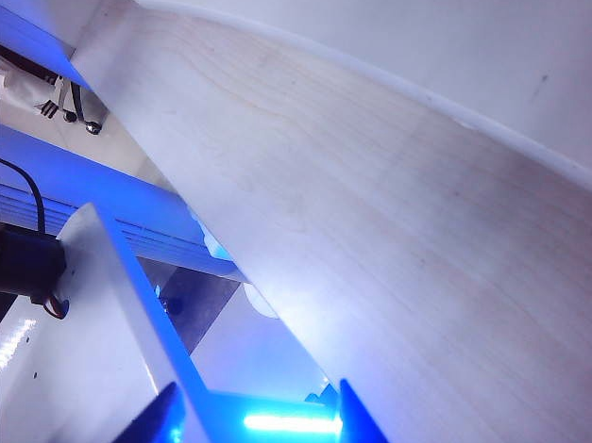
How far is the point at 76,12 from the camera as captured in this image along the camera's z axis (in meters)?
0.648

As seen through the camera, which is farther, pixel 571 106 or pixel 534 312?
pixel 534 312

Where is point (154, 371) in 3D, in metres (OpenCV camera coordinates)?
(-0.107, 0.114, 0.330)

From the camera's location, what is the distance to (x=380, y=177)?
10.43 inches

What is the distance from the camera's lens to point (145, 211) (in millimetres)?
879

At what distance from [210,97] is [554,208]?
1.030 feet

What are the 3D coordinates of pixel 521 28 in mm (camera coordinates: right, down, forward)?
(91, -78, 172)

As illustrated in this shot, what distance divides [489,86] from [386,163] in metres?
0.095

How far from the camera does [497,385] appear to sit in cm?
19.5

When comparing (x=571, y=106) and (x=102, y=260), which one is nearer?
(x=571, y=106)

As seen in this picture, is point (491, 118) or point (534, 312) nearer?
point (491, 118)

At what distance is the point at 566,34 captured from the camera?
0.160 meters

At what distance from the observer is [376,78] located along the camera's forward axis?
0.219 meters

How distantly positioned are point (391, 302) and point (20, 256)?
0.379 m

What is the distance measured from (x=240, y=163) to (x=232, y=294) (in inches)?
43.21

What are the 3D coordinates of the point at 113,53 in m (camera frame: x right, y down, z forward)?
(-0.248, -0.229, 0.590)

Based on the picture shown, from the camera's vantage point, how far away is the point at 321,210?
0.288 metres

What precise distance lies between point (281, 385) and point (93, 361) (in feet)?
2.833

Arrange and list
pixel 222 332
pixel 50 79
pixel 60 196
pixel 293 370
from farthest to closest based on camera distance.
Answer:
pixel 50 79, pixel 222 332, pixel 293 370, pixel 60 196

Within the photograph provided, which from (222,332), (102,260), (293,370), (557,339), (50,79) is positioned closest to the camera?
(557,339)

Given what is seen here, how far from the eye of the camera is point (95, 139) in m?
2.483

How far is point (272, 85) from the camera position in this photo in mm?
357

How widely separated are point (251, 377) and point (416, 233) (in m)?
1.113
